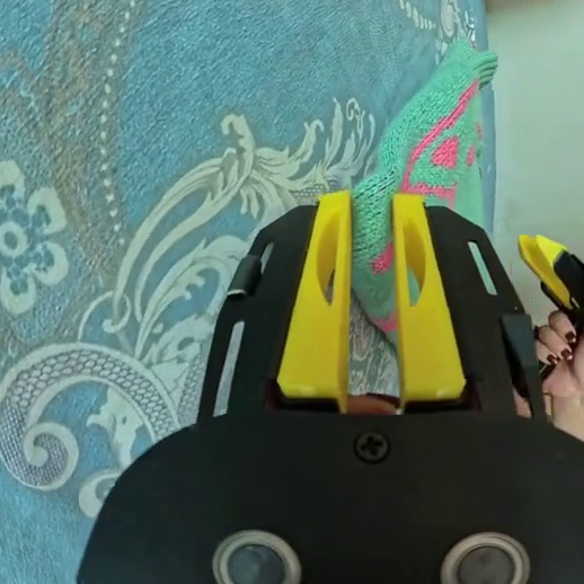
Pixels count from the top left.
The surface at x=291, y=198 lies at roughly 17.3 centimeters from the camera.
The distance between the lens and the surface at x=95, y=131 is 8.8 centimeters.
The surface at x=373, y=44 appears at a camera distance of 18.8 centimeters.
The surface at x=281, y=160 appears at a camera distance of 15.9 centimeters.
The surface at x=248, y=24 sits 11.2 centimeters from the camera.
